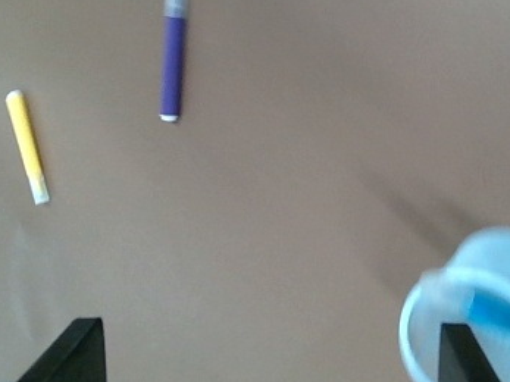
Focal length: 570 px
how far left or right do the fingers have to go to be in line with the mid-blue marker at pixel x=174, y=60
left by 4.5 inches
What advance is still needed to bring the fingertips level with the mid-blue marker at pixel x=174, y=60?
about 14.6 inches
